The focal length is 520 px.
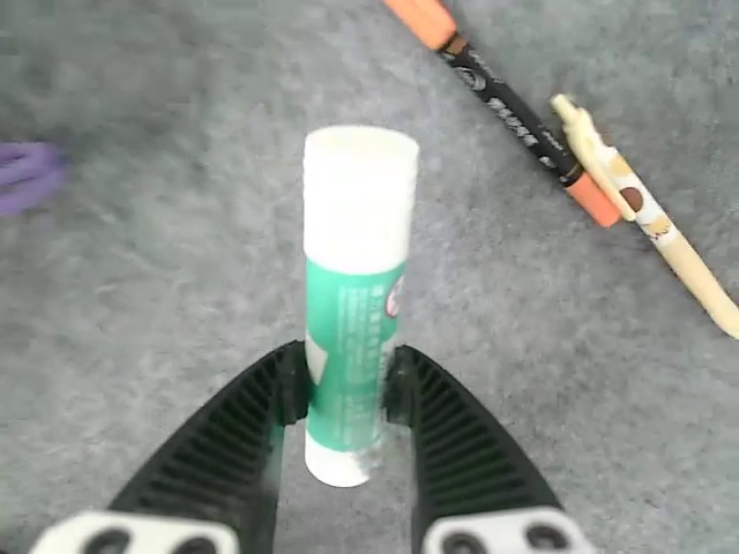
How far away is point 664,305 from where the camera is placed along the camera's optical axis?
242 mm

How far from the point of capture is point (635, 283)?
23.8cm

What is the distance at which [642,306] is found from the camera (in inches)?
9.51

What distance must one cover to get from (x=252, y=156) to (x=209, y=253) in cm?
4.6

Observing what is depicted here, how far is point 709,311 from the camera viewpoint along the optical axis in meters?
0.24

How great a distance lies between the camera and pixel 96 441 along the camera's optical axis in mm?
249

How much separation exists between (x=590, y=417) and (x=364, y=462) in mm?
167

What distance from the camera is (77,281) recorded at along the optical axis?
0.734ft

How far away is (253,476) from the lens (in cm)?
8.7

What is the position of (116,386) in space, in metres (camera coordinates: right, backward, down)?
(-0.122, -0.241, 0.050)

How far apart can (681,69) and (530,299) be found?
111 mm

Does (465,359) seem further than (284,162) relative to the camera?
Yes

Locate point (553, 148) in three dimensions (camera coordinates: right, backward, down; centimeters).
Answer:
(6.9, -20.9, -5.2)

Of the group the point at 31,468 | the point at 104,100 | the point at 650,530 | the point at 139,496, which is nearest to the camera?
the point at 139,496

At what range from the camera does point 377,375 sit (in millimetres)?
121

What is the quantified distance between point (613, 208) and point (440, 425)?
15.6 cm

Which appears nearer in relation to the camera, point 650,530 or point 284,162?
point 284,162
